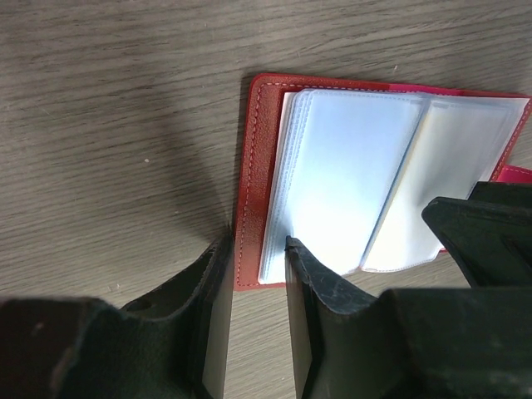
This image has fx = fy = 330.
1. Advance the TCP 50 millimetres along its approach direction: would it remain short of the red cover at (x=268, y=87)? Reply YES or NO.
NO
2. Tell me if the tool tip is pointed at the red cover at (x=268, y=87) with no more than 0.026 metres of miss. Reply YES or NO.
NO
